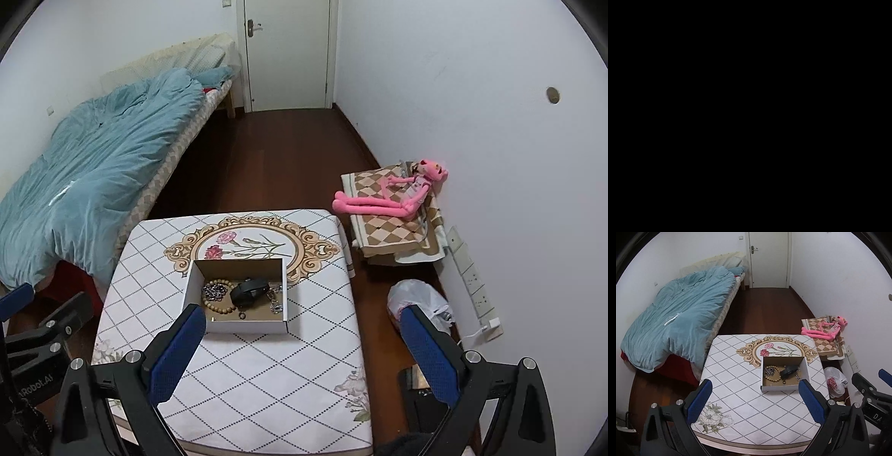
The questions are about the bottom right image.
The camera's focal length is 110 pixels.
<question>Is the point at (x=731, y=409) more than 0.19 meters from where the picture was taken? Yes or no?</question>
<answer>yes</answer>
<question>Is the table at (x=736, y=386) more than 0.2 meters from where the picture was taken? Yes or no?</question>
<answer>yes</answer>
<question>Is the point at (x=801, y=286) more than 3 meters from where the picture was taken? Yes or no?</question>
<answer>no</answer>
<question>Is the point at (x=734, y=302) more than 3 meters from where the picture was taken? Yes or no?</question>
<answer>no</answer>
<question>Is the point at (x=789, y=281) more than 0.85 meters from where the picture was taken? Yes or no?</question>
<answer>yes</answer>
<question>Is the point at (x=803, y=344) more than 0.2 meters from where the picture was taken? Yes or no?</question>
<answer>yes</answer>
